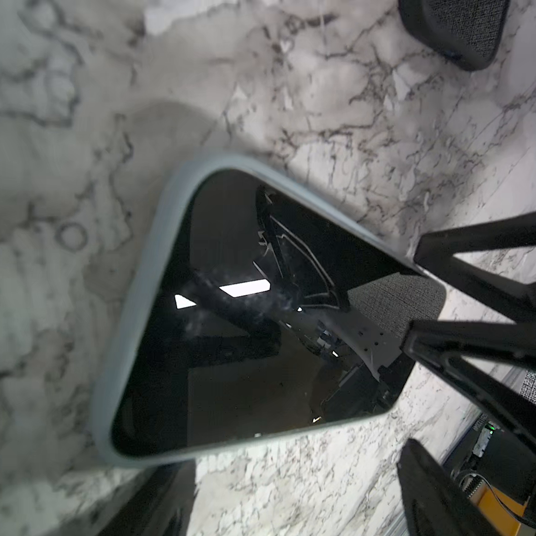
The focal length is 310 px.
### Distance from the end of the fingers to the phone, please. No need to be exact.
The straight-line distance between the gripper tips and the phone is 4 centimetres.

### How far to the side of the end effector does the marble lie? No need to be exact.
Compared with the fingertips, the marble sits off to the side by 5 centimetres to the left.

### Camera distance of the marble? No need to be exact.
From the viewpoint of this photo, the marble is 5 centimetres away.

